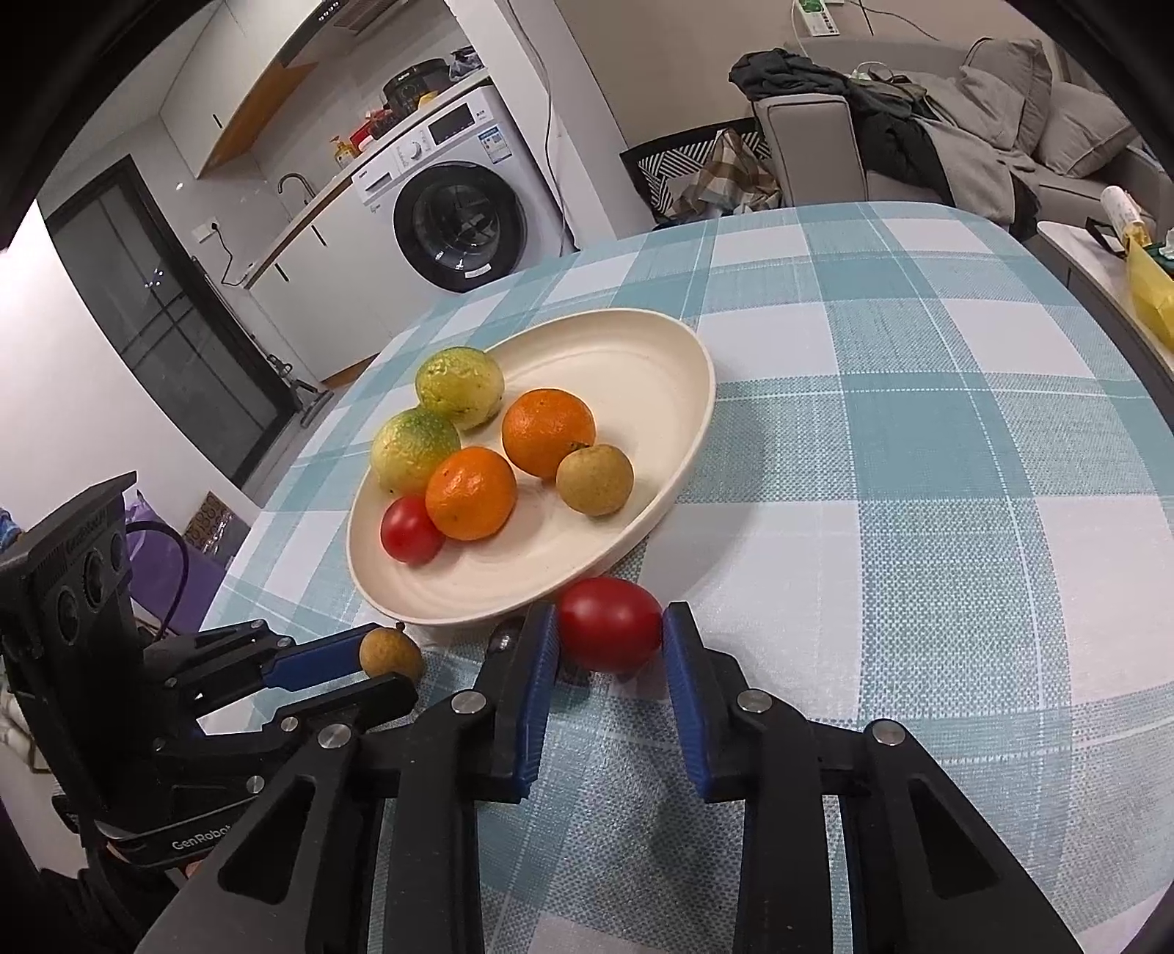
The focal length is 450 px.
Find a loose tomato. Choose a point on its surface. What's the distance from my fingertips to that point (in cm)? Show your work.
Where the fingertips would meet: pixel (612, 630), depth ≈ 12.9 cm
Loose tomato: pixel (610, 632), depth ≈ 12.8 cm
Forward = object depth − fingertip depth = 12.8 − 12.9 = -0.1 cm
Right of the fingertips ≈ -0.1 cm
Down from the fingertips ≈ 0.0 cm
Straight-line distance = √(forward² + right² + down²) = √((-0.1)² + (-0.1)² + 0.0²) = 0.1 cm
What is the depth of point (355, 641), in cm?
16.1
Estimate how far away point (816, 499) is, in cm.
16.0
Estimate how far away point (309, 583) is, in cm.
25.9
